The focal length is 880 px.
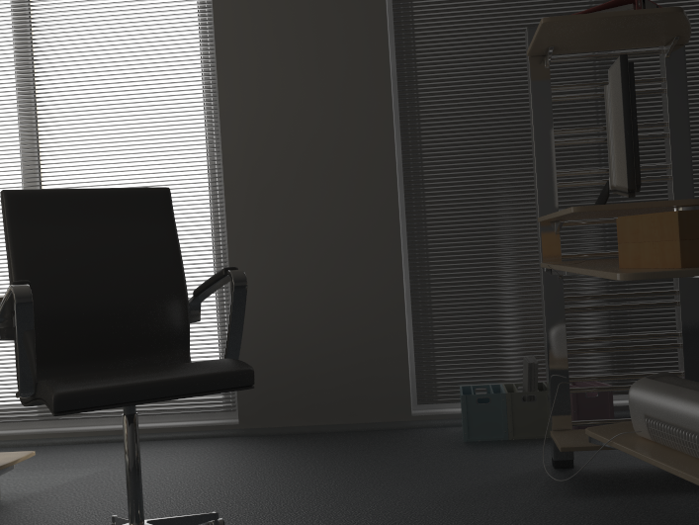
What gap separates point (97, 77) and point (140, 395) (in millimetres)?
2660

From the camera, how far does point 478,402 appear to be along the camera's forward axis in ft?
12.6

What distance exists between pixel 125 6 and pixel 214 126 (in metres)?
0.72

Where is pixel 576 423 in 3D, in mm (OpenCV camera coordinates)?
(809, 573, 3101)

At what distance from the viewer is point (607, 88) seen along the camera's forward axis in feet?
8.10

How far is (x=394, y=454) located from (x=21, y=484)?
1.44 meters

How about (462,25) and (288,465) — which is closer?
(288,465)

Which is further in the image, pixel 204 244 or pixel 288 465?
pixel 204 244

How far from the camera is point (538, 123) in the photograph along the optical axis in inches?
121

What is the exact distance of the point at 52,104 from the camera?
4.21m

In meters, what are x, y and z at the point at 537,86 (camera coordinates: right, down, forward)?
(0.66, -0.62, 3.07)

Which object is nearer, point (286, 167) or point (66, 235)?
point (66, 235)

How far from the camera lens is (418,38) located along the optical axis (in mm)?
4033

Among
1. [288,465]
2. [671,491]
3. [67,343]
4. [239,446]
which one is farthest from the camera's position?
[239,446]

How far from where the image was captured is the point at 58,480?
135 inches

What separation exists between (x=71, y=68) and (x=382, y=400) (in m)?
2.21

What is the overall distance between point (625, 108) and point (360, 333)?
6.26 ft

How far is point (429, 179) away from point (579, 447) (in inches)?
63.4

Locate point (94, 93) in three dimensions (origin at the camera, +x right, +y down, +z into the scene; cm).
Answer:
(-121, -80, 418)

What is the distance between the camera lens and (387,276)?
3.99m

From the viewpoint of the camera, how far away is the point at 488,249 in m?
4.01

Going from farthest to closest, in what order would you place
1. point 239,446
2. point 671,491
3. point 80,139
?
point 80,139 > point 239,446 > point 671,491

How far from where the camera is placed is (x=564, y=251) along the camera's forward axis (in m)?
3.98
